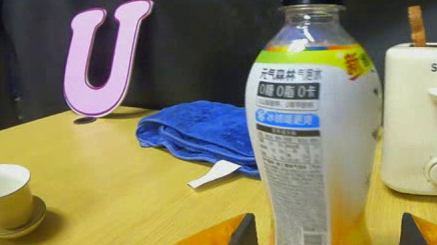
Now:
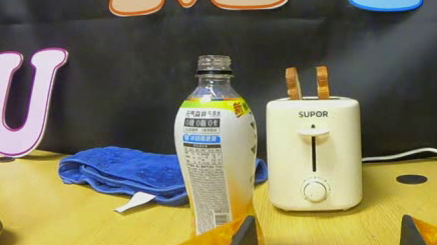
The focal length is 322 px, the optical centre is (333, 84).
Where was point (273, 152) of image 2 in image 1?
[392, 117]
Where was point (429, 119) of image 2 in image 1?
out of view
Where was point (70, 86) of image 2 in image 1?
[156, 37]
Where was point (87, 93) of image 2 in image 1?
[175, 44]
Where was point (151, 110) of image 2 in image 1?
[248, 60]
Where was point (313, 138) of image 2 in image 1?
out of view
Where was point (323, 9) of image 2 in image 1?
out of view
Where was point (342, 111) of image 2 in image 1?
out of view
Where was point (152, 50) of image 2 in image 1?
out of view
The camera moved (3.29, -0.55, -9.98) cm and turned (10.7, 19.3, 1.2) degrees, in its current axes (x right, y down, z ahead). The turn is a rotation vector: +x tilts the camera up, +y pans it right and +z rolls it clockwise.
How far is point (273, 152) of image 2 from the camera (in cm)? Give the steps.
In image 1: (392, 117)
Lens distortion: too large to triangulate
Estimated depth ≈ 39.6 cm
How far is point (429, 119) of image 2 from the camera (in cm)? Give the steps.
In image 1: out of view, so can't triangulate
Estimated depth ≈ 64.8 cm
